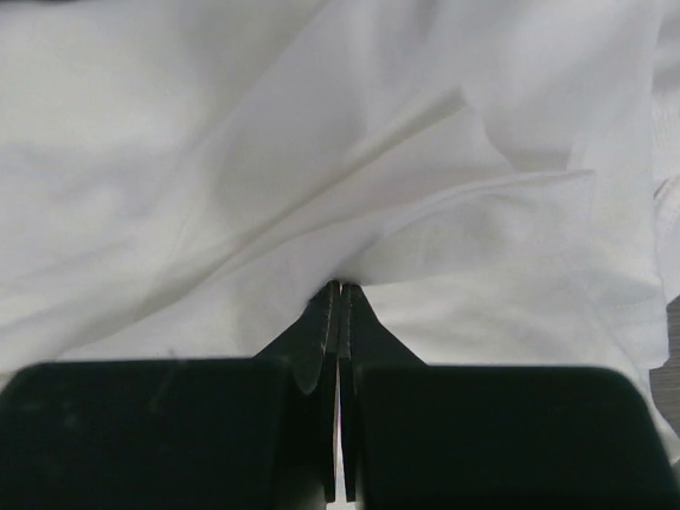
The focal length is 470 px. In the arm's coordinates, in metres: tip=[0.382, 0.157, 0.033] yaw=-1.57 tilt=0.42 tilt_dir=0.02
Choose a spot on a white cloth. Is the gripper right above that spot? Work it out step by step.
White cloth: pixel (207, 141)
Spot straight below the gripper: (341, 290)
Error right in the image: about -0.040 m
Error up in the image: about 0.048 m
Image right, in the arm's axes = (cos(yaw), sin(yaw)) = (cos(-1.57), sin(-1.57)) = (0.001, -1.000)
Image up, in the arm's axes = (-sin(yaw), cos(yaw)) = (1.000, 0.001)
Move = error right * image right + error up * image up = -0.040 * (0.001, -1.000) + 0.048 * (1.000, 0.001) = (0.048, 0.040) m
New position = tip + move = (0.382, 0.157) + (0.048, 0.040) = (0.430, 0.197) m
Length of the move = sqrt(0.048^2 + 0.040^2) = 0.062 m
Lined up (within 0.02 m)? 0.062 >= 0.02, so no
